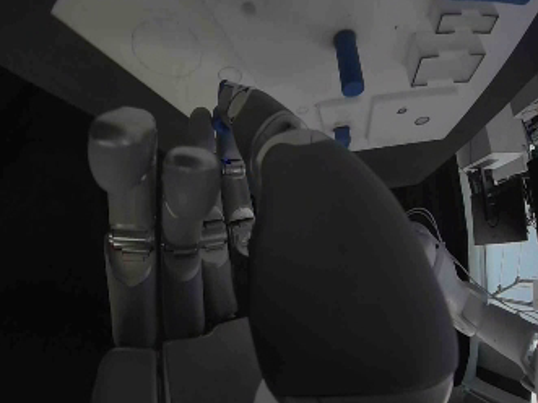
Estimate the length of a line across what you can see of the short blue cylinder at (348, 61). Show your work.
True span ≈ 4.0 cm
Edges: (343, 31), (354, 95)
Span in the image = √((354 − 343)² + (95 − 31)²) = 65 px
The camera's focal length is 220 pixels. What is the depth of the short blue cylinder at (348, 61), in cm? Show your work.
Depth = focal length × true span ÷ span in the image = 220 × 4.0 ÷ 65 = 13.5 cm
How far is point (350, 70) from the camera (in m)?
0.133
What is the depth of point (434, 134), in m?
0.314
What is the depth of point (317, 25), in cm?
13.6
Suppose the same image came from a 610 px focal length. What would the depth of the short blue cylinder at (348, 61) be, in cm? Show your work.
Depth = focal length × true span ÷ span in the image = 610 × 4.0 ÷ 65 = 37.5 cm
